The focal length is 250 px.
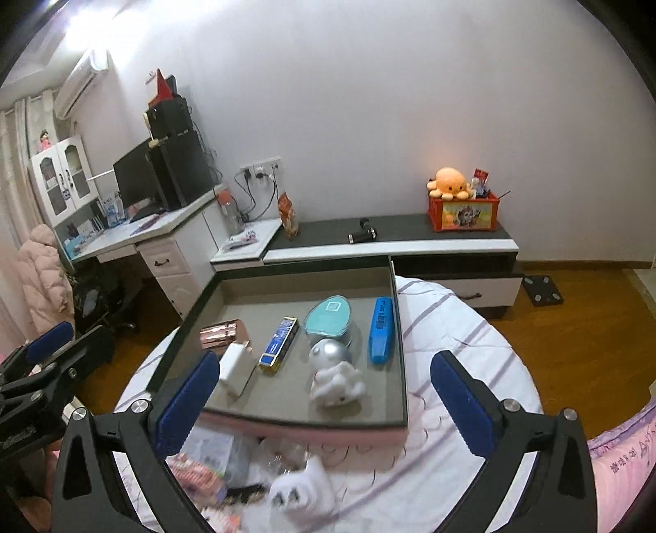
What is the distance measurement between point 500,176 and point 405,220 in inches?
23.92

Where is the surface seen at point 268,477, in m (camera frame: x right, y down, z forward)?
(-0.053, 0.191, 0.188)

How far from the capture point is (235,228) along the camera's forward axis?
1361mm

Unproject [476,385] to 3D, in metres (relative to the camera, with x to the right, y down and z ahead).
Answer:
(0.056, 0.038, 0.074)

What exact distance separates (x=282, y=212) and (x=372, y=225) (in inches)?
17.61

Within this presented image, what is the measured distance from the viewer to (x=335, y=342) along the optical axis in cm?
25.5

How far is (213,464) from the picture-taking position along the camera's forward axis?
17.7 centimetres

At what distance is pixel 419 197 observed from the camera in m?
1.203

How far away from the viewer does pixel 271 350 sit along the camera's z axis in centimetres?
29.6

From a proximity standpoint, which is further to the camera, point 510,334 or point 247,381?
point 510,334

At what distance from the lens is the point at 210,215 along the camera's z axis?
1.218 metres

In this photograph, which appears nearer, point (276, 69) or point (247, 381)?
point (247, 381)

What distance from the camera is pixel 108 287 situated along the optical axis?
1.372 m

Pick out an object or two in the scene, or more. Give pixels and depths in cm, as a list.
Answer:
- orange crate (463,213): 98.8 cm
- white block (234,365): 26.0 cm
- teal oval case (330,316): 30.1 cm
- white ghost toy (297,488): 14.1 cm
- low dark-topped cabinet (390,234): 112.8 cm
- rose-gold cylinder (219,334): 29.3 cm

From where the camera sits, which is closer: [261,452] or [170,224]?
[261,452]

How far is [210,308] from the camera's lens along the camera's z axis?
37.1 centimetres

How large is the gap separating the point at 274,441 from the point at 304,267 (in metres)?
0.242

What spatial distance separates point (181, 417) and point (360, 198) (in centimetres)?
131.8
